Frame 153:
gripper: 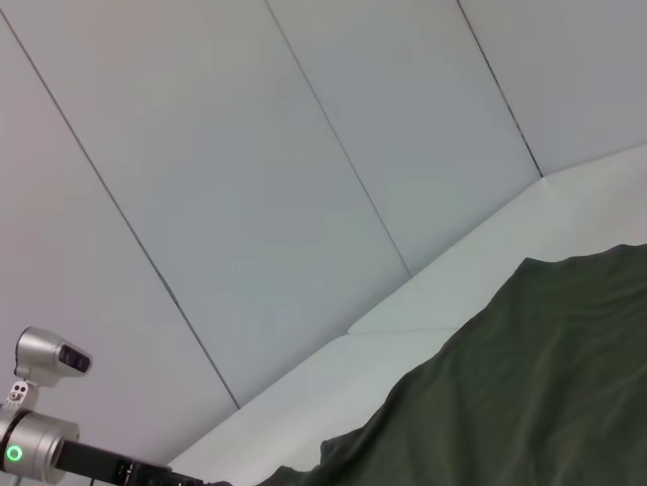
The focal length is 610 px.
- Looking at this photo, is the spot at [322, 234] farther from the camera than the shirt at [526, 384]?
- yep
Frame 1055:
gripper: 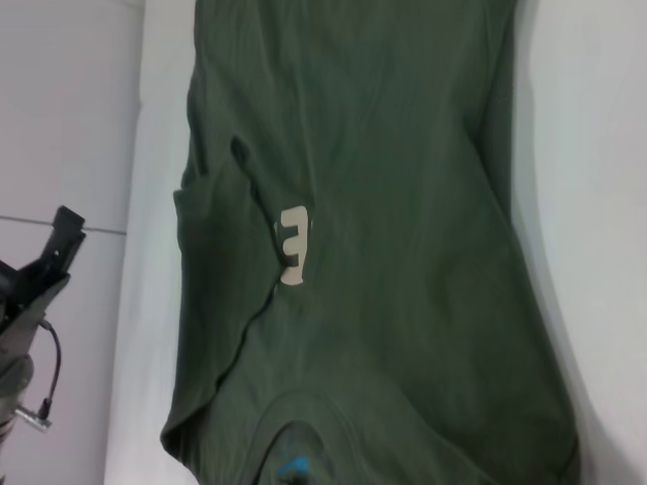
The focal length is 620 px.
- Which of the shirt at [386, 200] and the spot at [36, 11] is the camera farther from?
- the spot at [36, 11]
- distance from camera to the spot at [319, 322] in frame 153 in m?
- about 1.033 meters
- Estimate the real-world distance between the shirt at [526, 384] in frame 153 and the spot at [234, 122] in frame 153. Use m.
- about 0.665 meters
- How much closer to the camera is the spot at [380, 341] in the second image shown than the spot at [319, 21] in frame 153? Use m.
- 0.785 meters
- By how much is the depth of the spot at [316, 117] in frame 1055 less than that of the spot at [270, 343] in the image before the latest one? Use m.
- 0.565 meters
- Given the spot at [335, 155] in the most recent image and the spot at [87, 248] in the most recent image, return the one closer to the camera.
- the spot at [335, 155] in the most recent image
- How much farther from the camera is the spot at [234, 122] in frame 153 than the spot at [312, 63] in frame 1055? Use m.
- 0.568 meters
